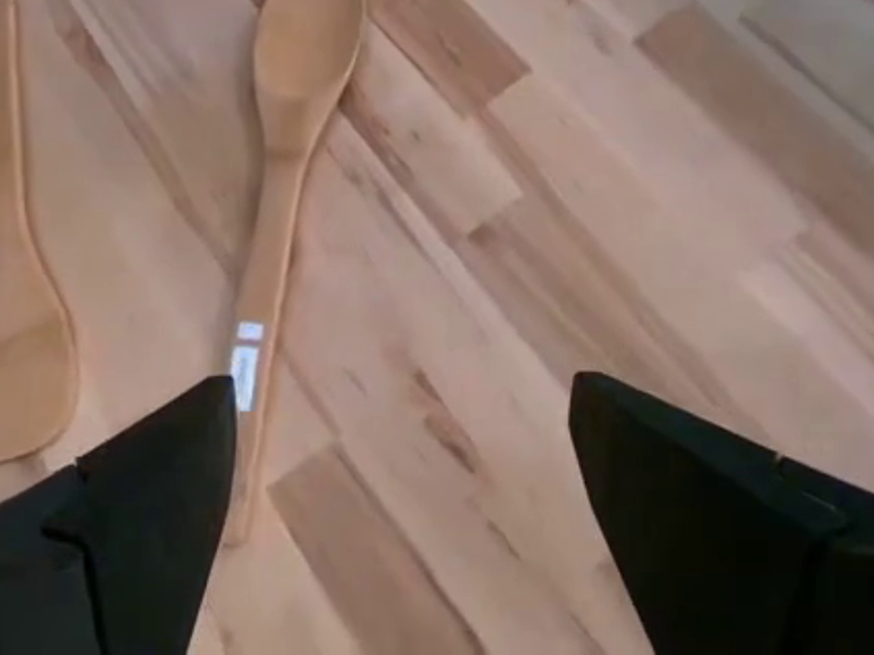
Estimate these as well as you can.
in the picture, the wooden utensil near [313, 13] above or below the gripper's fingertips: above
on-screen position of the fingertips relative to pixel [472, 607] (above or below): above
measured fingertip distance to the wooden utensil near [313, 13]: 30.4cm
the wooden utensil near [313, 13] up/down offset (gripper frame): up: 6.5cm
